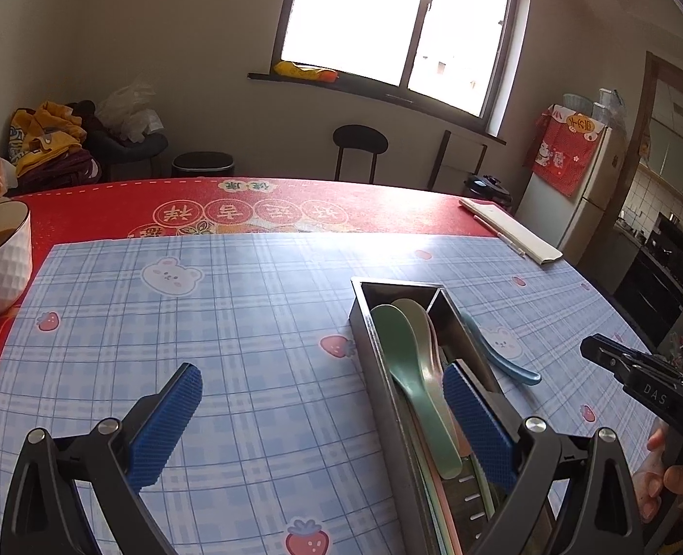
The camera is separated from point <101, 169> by 626 millimeters.
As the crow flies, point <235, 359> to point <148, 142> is 896 millimeters.
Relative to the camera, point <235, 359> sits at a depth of 211 millimeters.
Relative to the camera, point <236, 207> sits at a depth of 405 millimeters.
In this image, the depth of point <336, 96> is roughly 1108 millimeters.
